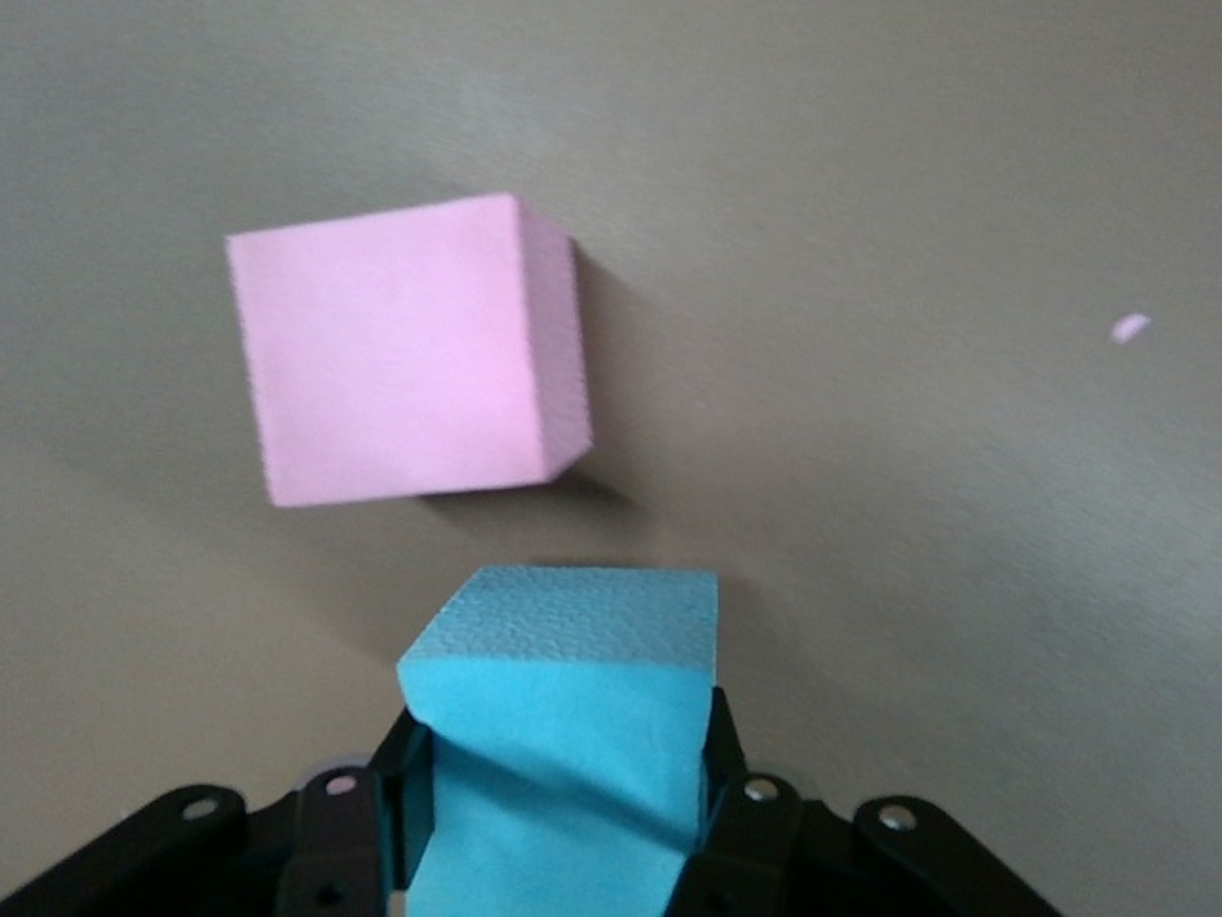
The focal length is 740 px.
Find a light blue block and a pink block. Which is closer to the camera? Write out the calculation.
Light blue block: at (564, 705), depth ≈ 13.2 cm
Pink block: at (392, 354), depth ≈ 15.6 cm
Depths: 13.2 < 15.6
Closer to the camera: light blue block
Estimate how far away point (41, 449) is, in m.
0.235
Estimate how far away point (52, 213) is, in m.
0.221
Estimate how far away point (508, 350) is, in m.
0.153
